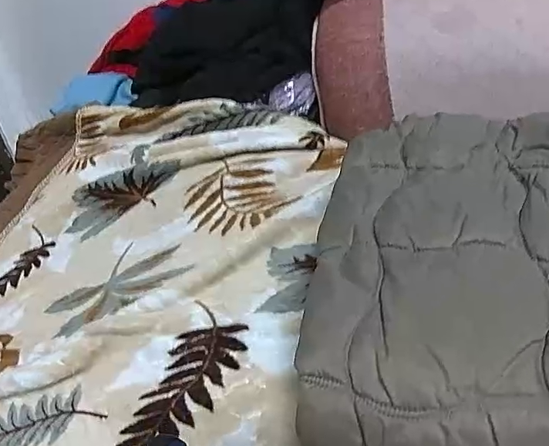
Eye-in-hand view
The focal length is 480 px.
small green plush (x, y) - Small green plush not found.
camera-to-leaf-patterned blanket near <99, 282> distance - 0.494 metres.
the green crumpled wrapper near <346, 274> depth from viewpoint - Not in the image.
